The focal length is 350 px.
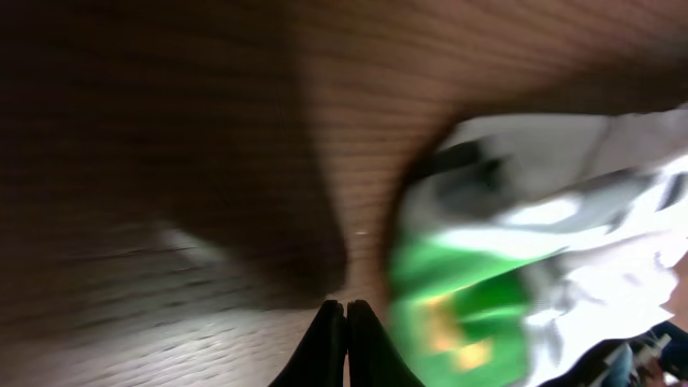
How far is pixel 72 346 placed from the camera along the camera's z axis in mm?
65

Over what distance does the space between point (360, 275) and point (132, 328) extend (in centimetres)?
5.8

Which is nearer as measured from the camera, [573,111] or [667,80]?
[573,111]

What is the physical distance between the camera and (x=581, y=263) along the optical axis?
0.143m

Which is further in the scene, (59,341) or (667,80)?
(667,80)

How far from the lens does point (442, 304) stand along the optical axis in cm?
11.7

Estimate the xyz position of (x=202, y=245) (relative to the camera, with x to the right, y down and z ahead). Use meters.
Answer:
(-0.029, 0.010, 0.070)

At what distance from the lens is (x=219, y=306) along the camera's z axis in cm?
8.0

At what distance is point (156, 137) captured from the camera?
55mm

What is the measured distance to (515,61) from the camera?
0.306 feet

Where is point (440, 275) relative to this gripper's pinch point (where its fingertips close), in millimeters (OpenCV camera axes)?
(29, -9, 10)

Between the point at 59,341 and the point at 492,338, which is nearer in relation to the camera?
the point at 59,341

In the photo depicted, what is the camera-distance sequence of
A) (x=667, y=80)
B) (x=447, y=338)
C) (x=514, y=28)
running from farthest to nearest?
(x=667, y=80) > (x=447, y=338) > (x=514, y=28)

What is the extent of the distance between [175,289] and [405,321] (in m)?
0.075

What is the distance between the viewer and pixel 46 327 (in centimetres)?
6.1

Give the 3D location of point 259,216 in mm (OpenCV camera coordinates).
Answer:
(-18, 5, 73)

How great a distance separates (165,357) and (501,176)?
0.318 ft

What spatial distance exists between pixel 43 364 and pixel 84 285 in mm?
19

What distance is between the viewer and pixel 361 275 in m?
0.104

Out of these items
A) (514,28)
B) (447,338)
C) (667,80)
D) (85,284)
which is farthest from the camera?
(667,80)

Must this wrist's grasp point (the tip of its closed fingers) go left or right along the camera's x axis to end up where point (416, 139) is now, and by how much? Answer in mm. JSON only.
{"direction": "right", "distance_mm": 18}

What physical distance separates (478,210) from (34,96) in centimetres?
9.4

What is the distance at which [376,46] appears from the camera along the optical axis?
69 mm

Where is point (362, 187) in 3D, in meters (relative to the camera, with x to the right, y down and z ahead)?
(0.004, -0.002, 0.086)

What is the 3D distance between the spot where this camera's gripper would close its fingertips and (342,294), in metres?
0.009

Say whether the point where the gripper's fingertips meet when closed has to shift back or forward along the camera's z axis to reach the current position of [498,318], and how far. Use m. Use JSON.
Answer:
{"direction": "forward", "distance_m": 0.029}
